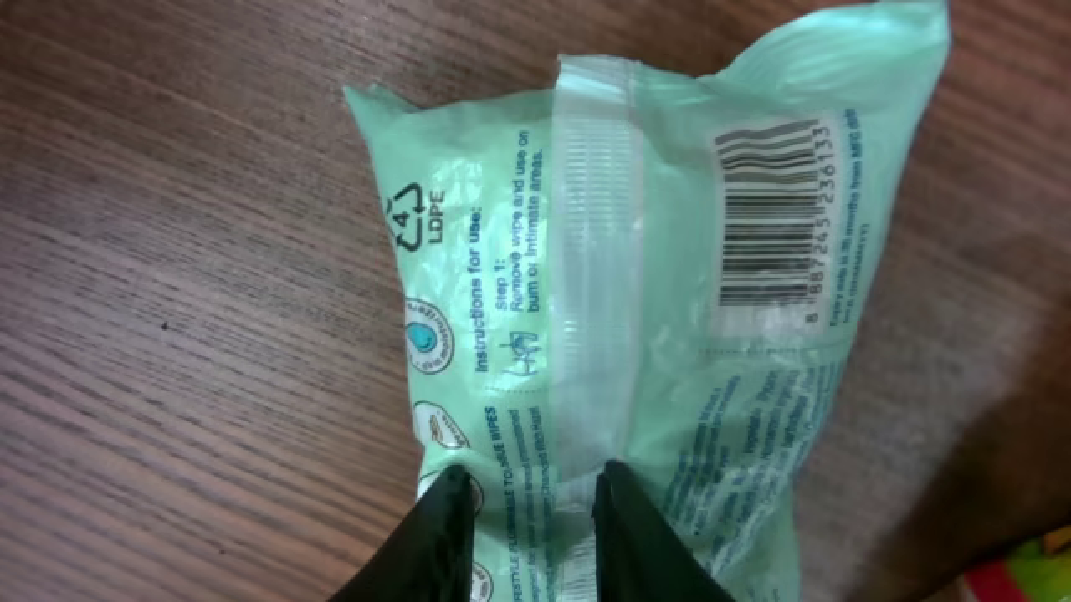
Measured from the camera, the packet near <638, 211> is 8cm away.
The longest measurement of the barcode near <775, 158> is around 3cm.
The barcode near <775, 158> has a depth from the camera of 8cm.
